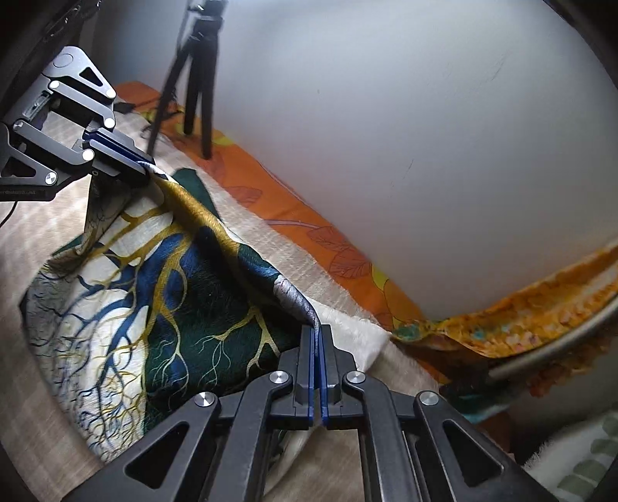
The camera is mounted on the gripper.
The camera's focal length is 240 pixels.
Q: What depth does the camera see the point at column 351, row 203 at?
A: 25.3 cm
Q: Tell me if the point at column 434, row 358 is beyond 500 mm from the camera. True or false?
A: False
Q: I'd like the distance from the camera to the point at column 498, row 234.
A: 17.7 cm
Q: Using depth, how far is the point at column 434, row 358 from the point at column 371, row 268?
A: 13.5 cm
